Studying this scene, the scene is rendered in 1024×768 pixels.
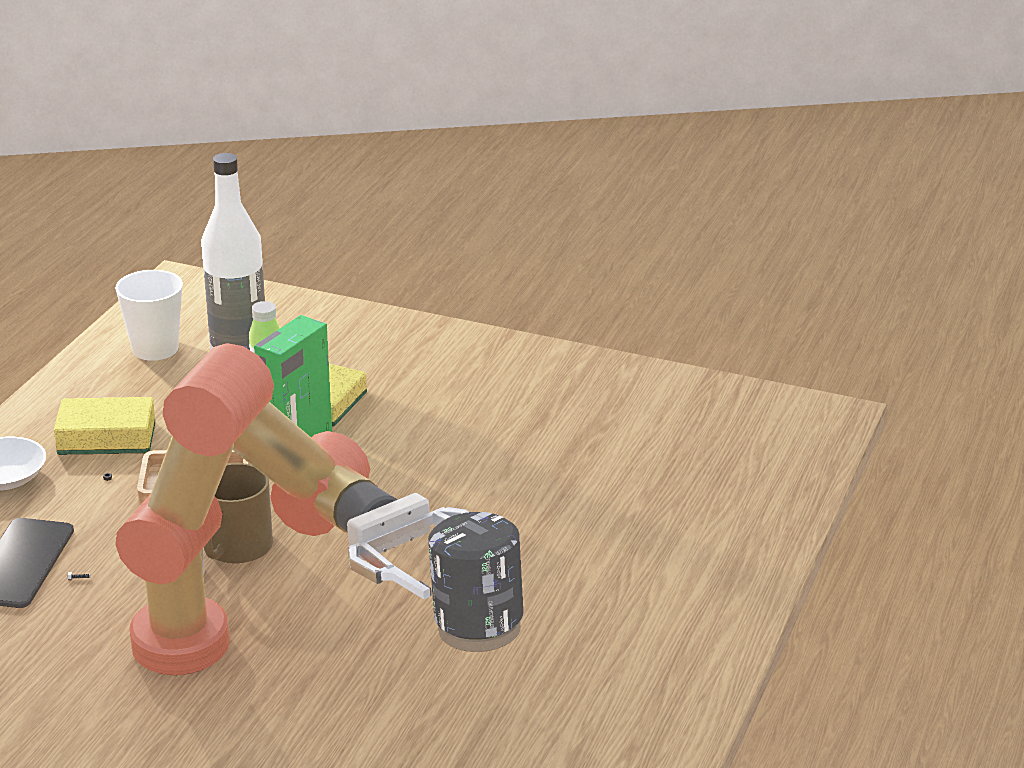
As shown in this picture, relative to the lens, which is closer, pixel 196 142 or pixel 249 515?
pixel 249 515

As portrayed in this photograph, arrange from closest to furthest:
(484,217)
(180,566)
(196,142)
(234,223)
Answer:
(180,566) → (234,223) → (484,217) → (196,142)

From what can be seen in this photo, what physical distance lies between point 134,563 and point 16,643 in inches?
8.05

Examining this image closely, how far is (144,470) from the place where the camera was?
256.2cm

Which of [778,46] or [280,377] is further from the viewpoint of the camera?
[778,46]

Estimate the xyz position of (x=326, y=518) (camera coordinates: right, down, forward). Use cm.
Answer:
(-19.8, 14.3, 225.8)

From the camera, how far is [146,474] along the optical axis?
256.7cm

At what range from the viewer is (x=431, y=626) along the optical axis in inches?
91.97

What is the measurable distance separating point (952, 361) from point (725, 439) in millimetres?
1906

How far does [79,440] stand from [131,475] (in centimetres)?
8.5

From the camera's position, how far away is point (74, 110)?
206.89 inches

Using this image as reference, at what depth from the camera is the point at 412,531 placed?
2.21 metres

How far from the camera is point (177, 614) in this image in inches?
88.35

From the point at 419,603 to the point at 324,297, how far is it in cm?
71.9

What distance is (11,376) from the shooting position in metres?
4.38

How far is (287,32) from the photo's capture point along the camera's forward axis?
17.178 ft

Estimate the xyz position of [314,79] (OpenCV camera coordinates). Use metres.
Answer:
(-0.495, -0.763, 5.311)
